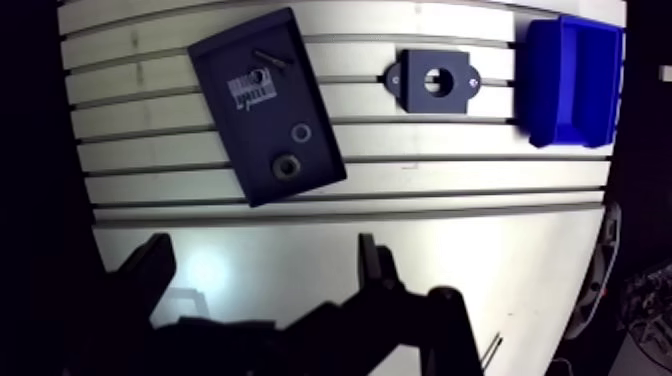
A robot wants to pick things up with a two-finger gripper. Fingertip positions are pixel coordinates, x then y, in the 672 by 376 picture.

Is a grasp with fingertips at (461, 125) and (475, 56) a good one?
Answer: No

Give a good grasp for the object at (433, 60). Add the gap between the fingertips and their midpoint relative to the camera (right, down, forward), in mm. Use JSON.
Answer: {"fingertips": [[434, 43], [434, 117]], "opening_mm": 90, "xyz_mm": [122, -140, 429]}

